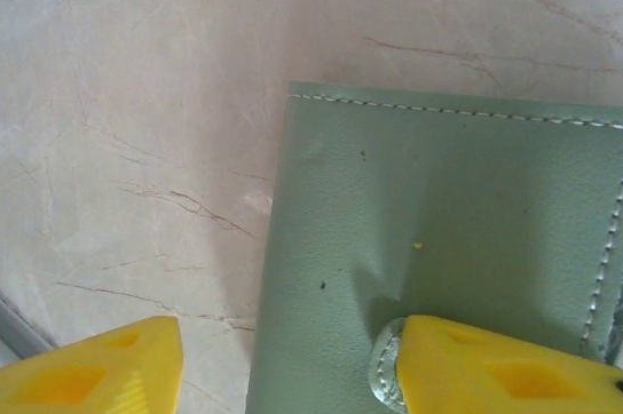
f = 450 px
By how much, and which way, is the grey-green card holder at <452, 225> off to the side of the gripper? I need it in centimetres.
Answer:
Right: 3.0 cm
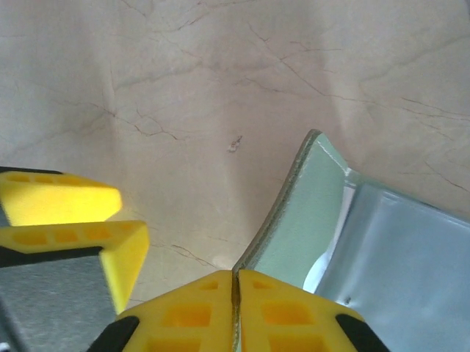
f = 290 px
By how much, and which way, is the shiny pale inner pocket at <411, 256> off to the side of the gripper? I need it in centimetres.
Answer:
Right: 7.7 cm
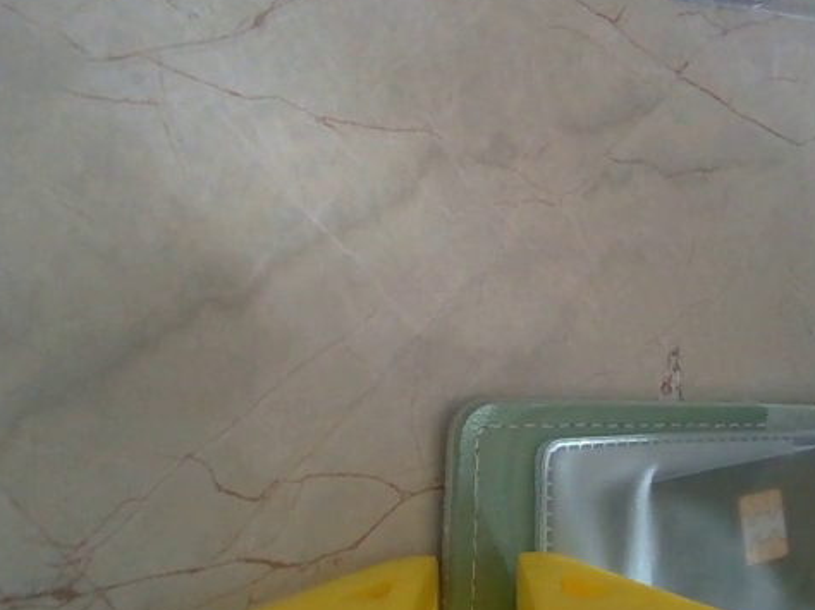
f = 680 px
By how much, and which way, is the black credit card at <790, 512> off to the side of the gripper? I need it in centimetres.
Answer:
Right: 5.5 cm
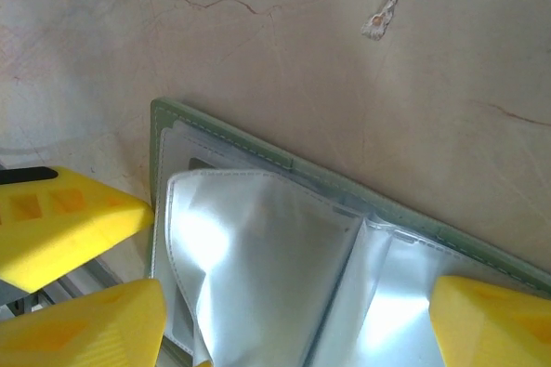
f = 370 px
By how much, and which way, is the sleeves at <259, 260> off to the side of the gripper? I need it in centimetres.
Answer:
Left: 1.2 cm
